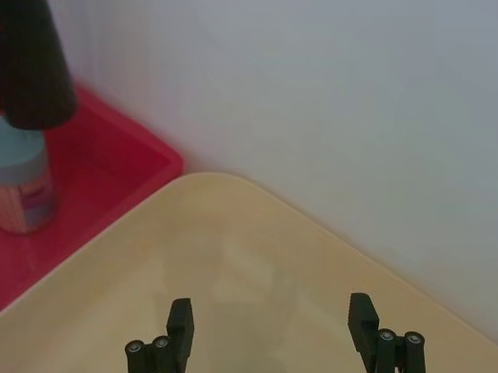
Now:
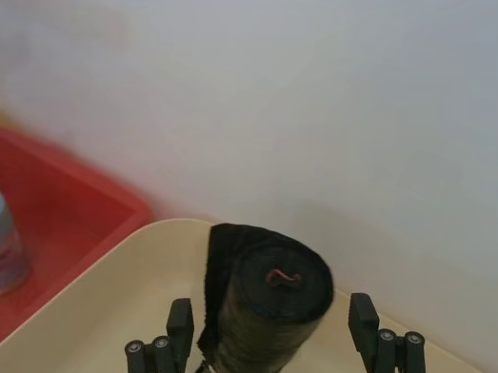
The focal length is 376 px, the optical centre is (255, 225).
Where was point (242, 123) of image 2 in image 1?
[294, 83]
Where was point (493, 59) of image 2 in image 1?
out of view
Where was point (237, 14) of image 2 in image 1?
out of view
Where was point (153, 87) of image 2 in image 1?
[204, 36]
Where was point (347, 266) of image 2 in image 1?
[376, 235]
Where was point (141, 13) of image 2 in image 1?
out of view
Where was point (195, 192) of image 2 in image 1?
[229, 150]
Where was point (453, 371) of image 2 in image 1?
[464, 341]
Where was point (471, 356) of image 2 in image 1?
[483, 328]
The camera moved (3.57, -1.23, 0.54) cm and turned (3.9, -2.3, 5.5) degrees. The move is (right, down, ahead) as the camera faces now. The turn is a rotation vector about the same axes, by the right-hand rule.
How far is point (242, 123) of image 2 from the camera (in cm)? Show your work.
Same point in image 1: (294, 83)
Lens distortion: small
Without the rotation = (294, 83) rotated by (-3.9, 2.3, -5.5) degrees = (296, 107)
Parallax in x = 296 - 242 = 54 px
Pixels from centre = 296 - 255 = 41 px
Depth = (focal length * move right - pixels from centre * move ahead) / parallax = (376 * 3.57 - 41 * 0.54) / 54 = (1342.32 - 22.14) / 54 = 1320.18 / 54 = 24.4 cm
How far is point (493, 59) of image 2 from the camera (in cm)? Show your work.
Same point in image 1: out of view, so can't triangulate
Depth: about 14.7 cm
